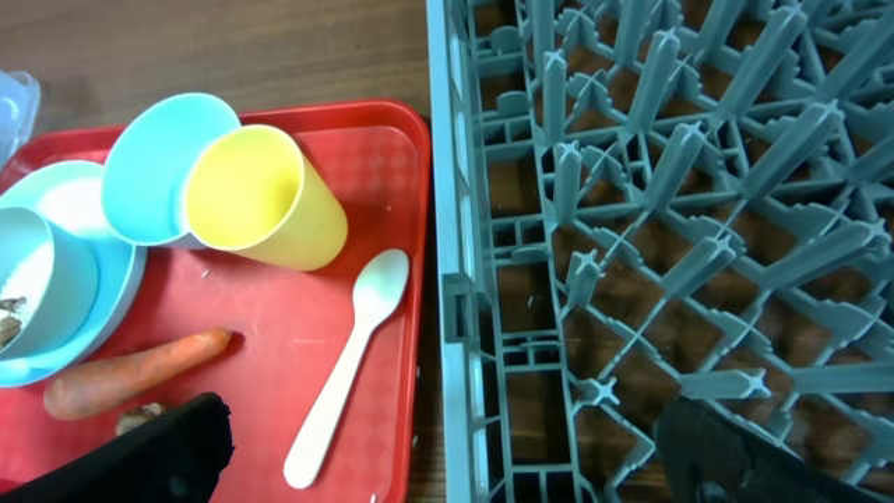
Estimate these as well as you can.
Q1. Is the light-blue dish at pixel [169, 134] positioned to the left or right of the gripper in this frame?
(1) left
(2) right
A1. 1

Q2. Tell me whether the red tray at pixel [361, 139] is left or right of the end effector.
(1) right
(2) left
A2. 2

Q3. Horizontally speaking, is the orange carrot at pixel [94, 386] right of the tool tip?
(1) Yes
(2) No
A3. 2

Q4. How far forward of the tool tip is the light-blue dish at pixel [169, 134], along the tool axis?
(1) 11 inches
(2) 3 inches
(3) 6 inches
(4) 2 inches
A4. 1

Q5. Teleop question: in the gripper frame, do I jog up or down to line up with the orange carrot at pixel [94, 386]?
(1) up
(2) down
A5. 2

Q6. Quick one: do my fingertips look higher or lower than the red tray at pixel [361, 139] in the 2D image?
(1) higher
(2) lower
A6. 2

